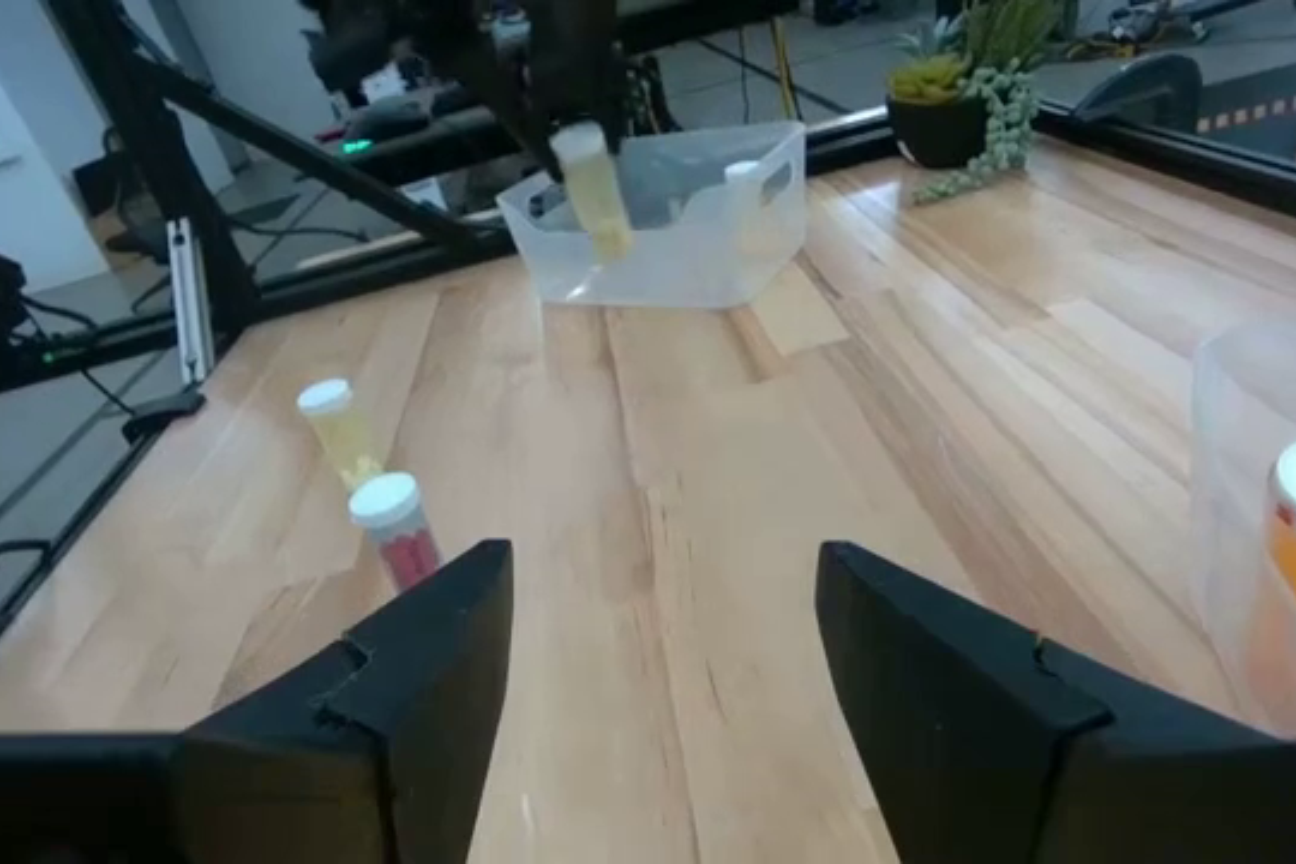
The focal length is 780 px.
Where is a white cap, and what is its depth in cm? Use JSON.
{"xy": [385, 500], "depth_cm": 29.2}
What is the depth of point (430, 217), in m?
0.70
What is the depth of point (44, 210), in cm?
494.7
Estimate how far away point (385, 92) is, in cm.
108.4
